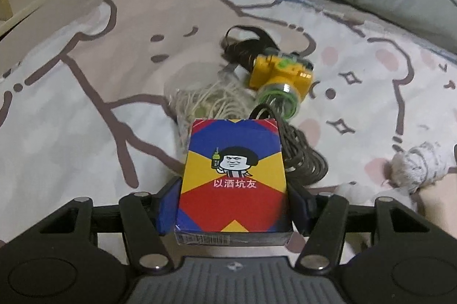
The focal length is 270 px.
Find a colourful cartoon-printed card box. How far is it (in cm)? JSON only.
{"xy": [233, 197], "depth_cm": 13.1}
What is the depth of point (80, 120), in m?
0.246
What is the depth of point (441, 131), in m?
0.319
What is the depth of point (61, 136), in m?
0.228
